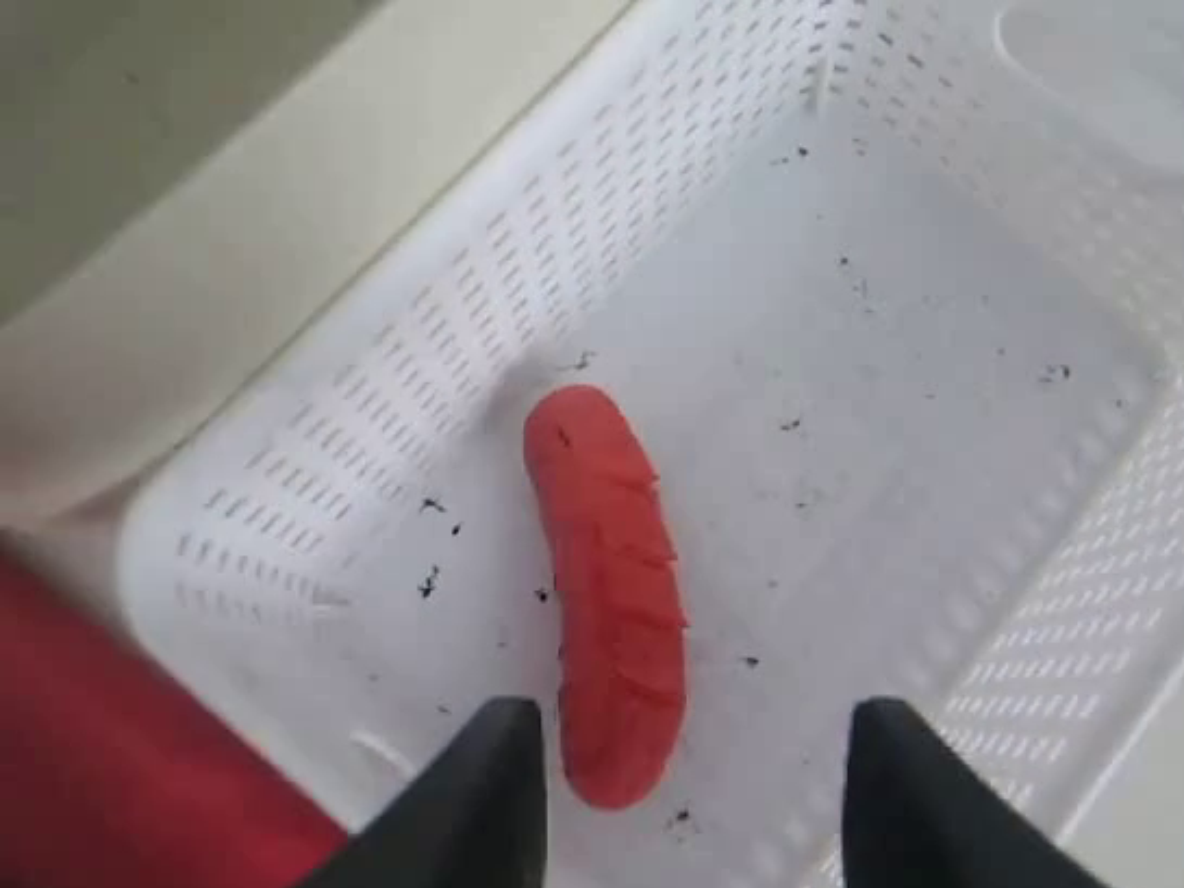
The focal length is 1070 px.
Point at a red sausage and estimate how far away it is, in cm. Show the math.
Location: (611, 589)
Endpoints: (587, 388), (638, 801)
Size in the image = √((638 − 587)² + (801 − 388)²) = 416 px
Actual size ≈ 9.6 cm
Distance = focal length × actual size ÷ size in the image = 1070 × 9.6 ÷ 416 = 24.7 cm
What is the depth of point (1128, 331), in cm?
27.8
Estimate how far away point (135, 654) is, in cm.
24.0
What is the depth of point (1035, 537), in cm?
26.6
